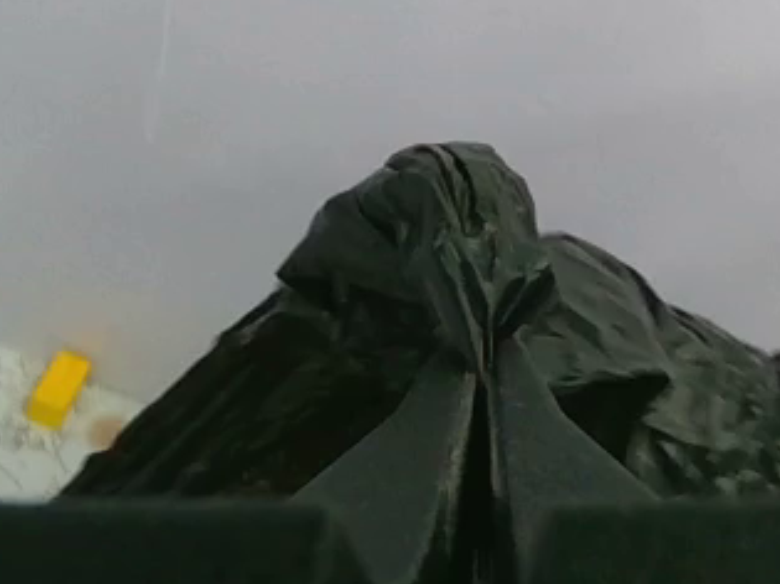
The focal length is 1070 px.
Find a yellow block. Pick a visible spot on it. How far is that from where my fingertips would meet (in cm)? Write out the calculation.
Where the fingertips would meet: pixel (487, 338), depth ≈ 14.9 cm
Yellow block: pixel (58, 387), depth ≈ 75.8 cm
Forward = object depth - fingertip depth = 75.8 - 14.9 = 60.9 cm
Right of the fingertips ≈ -31.6 cm
Down from the fingertips ≈ 11.2 cm
Distance = sqrt(forward^2 + right^2 + down^2) = sqrt(60.9^2 + (-31.6)^2 + 11.2^2) = 69.5 cm
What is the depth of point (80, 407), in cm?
77.8
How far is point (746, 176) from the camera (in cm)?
66.4
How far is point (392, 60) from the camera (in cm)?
63.7
